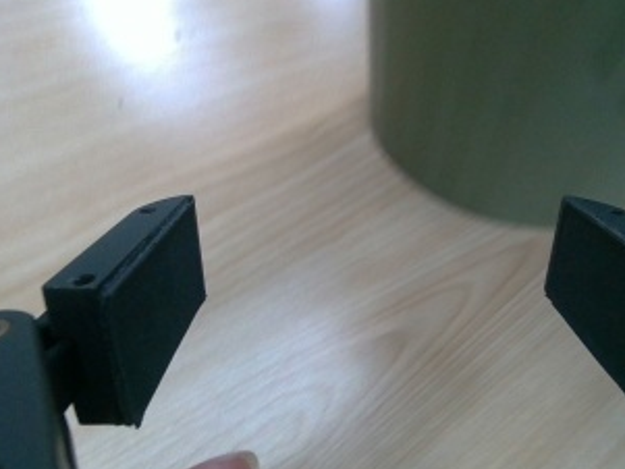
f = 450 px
[request] Need depth of point (246, 129) from the camera.
A. 0.167 metres
B. 0.259 metres
[reply] B
[request] Need the closer of point (30, 204) and the bucket wall at (553, 88) to the camera.
A. the bucket wall at (553, 88)
B. point (30, 204)
[reply] A
[request] how far away is point (216, 90) from the camera in this shot
A. 0.971 metres
B. 0.524 metres
C. 0.152 metres
D. 0.282 metres
[reply] D
[request] Measure the straight-line distance from the bucket wall at (553, 88) to point (216, 90).
A. 0.198 metres
B. 0.320 metres
[reply] A
[request] Point (518, 40) — depth?
A. 0.257 metres
B. 0.463 metres
C. 0.143 metres
D. 0.835 metres
[reply] C
[request] What's the distance to point (545, 414) from the camera position?
A. 0.270 metres
B. 0.160 metres
[reply] B
[request] If I'm looking through this camera, how far away is point (607, 422)?
A. 0.157 metres
B. 0.264 metres
[reply] A
[request] how far is point (518, 40) from point (445, 25) in real life
A. 0.016 metres
B. 0.027 metres
[reply] B
